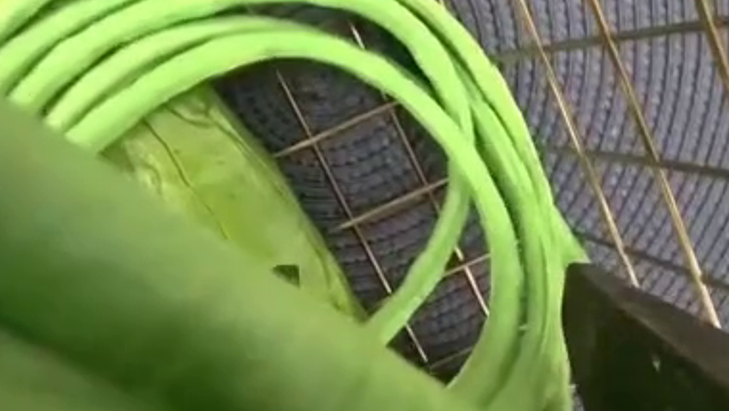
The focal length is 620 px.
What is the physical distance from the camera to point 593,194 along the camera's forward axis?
0.199 metres

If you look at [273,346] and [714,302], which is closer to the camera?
[273,346]

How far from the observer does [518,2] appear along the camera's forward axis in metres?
0.182

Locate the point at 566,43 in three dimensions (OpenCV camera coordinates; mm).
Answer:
(61, -49, 185)

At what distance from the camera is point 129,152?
0.478ft

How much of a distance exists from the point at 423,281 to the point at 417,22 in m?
0.068

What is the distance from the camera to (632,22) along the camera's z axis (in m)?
0.185

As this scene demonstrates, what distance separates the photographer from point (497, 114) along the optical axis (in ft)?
0.552

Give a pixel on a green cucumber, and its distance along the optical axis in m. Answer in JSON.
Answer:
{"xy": [200, 162], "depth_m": 0.150}

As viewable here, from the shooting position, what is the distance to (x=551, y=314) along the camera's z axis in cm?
16.1

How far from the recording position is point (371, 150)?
0.627 feet

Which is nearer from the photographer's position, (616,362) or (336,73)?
(616,362)

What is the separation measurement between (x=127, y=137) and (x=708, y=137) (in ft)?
0.568

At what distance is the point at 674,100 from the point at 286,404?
17.1 cm

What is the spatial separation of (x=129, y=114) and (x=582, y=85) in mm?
131

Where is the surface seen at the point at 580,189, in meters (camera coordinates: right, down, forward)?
(0.069, -0.005, 0.198)

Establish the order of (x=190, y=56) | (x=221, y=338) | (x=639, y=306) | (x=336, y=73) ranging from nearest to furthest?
(x=221, y=338)
(x=639, y=306)
(x=190, y=56)
(x=336, y=73)

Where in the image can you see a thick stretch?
(141, 319)

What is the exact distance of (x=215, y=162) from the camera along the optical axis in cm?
15.1
